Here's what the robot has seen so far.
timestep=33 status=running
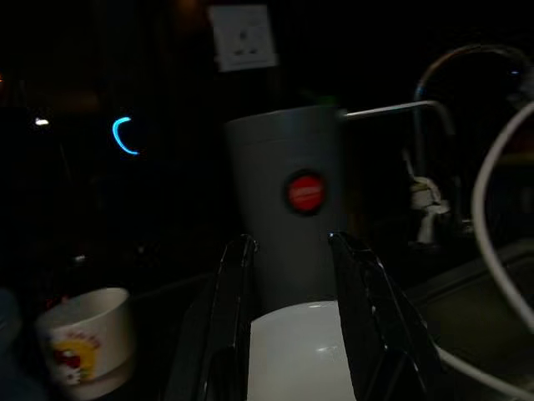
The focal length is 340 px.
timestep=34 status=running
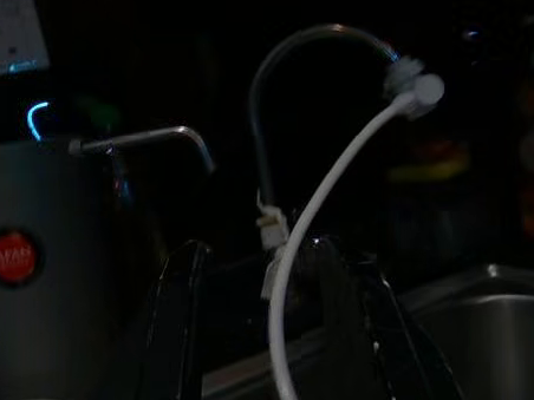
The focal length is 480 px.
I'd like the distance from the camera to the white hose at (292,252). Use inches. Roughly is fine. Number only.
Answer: 16
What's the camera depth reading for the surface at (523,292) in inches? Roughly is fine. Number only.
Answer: 22
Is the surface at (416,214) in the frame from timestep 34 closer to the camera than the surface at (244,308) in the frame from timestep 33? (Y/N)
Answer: N.
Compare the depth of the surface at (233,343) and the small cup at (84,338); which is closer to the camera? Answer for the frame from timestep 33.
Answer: surface at (233,343)
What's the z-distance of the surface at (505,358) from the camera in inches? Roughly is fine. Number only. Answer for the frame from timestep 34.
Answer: 22
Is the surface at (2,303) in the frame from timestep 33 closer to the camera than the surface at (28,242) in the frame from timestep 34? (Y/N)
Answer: Y.
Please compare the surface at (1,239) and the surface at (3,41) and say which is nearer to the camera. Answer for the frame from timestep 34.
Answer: surface at (1,239)
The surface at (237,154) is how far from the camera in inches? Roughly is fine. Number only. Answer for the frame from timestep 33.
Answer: 13
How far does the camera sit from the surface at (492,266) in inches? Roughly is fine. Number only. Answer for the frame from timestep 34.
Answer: 24
